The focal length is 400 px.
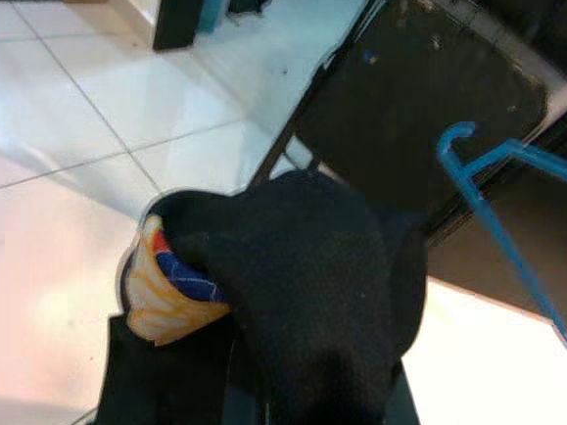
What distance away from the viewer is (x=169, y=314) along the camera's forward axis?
95mm

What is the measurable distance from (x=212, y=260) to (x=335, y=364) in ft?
0.089

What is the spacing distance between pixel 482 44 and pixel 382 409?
0.857 m

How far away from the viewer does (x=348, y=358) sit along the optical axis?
6.2 cm

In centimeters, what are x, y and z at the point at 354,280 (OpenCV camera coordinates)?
(1.2, 1.1, 6.6)

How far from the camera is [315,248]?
2.64 inches

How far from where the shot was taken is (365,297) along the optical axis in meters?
0.066

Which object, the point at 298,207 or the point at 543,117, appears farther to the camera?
the point at 543,117

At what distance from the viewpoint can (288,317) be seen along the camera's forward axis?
6.2 centimetres

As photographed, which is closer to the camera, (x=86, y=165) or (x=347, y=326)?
(x=347, y=326)

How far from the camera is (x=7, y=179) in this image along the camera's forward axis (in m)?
1.032

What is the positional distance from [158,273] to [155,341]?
0.122ft

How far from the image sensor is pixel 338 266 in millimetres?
66

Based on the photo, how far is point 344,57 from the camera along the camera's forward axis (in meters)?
0.903

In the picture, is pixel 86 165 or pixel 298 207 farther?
pixel 86 165

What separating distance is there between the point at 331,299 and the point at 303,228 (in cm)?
1.3

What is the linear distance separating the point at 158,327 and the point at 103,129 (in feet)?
4.317

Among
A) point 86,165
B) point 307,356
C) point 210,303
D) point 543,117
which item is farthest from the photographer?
point 86,165

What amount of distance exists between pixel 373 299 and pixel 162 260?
0.046m

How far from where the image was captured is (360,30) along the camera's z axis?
0.871m

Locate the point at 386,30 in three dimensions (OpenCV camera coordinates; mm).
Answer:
(215, -380, 840)

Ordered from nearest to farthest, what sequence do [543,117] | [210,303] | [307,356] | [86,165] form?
1. [307,356]
2. [210,303]
3. [543,117]
4. [86,165]

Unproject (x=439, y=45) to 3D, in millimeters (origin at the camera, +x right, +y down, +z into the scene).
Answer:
(308, -331, 798)
